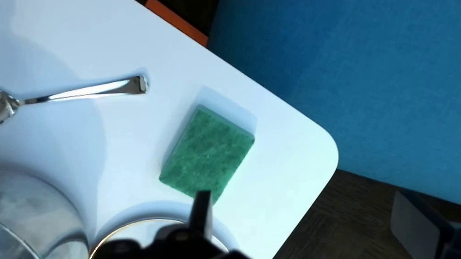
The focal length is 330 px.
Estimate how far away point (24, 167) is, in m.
0.324
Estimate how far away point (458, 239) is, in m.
0.113
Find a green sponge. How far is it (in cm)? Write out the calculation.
Pixel: (214, 144)
Opposite edges: (185, 194), (227, 121)
Size in pixels = √((227 − 185)² + (194 − 121)²) = 84 px
True size ≈ 8.1 cm
Depth = focal length × true size / size in pixels = 330 × 8.1 / 84 = 31.8 cm
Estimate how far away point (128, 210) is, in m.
0.346
